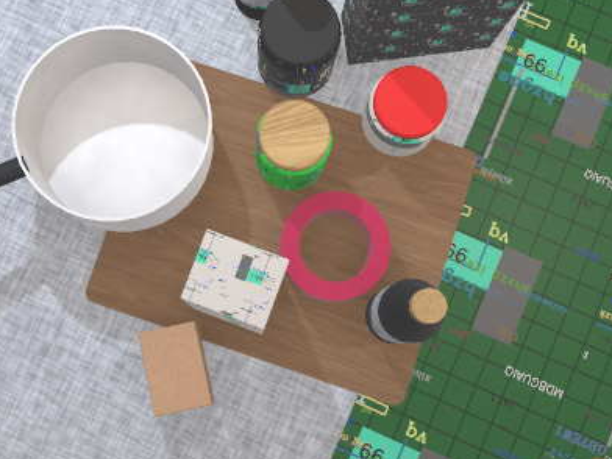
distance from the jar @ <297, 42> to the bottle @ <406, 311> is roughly 0.291 m
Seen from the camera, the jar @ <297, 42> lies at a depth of 1.018 m.
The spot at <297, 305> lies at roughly 1.115 m from the camera.
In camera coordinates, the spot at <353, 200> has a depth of 1.083 m.
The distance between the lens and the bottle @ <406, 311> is 0.922 m.
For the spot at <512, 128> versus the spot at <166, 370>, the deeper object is the spot at <512, 128>.
